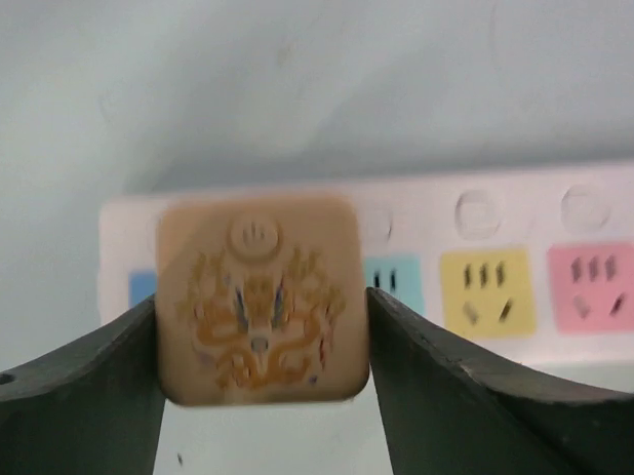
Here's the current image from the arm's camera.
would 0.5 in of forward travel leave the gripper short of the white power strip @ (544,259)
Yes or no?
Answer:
yes
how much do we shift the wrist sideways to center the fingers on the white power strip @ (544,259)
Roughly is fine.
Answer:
Around 11 cm to the right.
